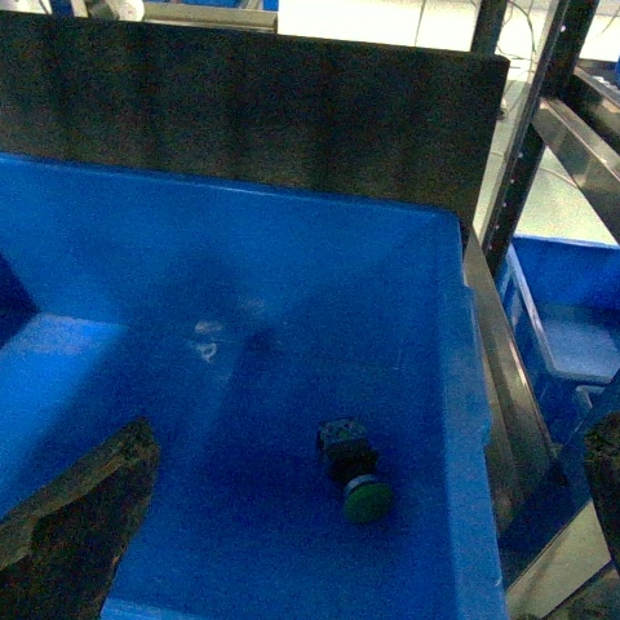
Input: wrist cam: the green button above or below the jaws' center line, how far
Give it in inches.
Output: 8.6 inches down
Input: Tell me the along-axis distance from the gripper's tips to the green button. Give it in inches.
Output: approx. 6.7 inches
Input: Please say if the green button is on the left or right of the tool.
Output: right
